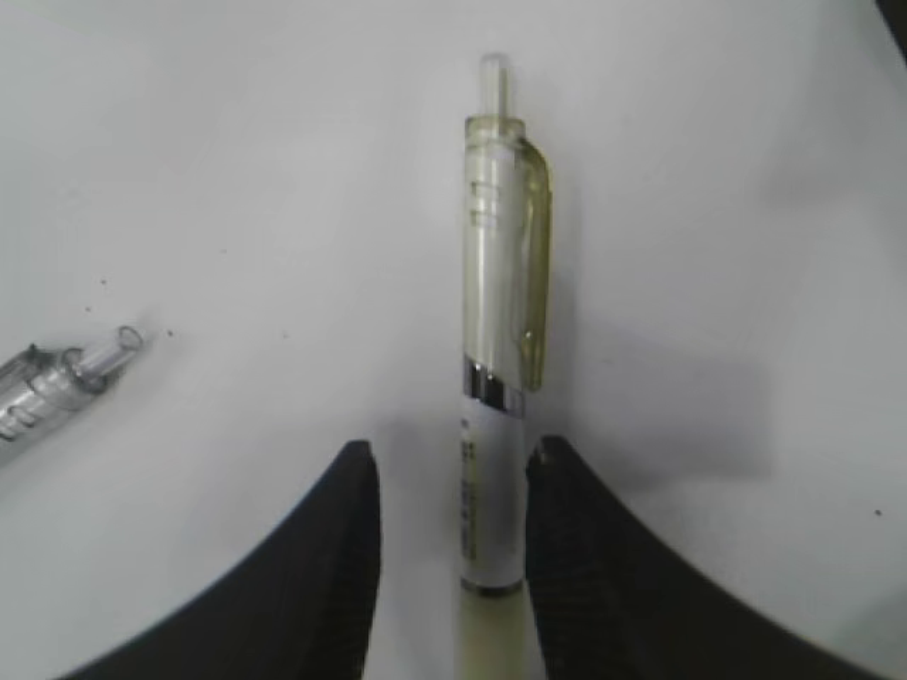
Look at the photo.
[request] Please say distance from gripper finger tip until the pen at x=508, y=187. No need to be exact.
[reply] 5 cm
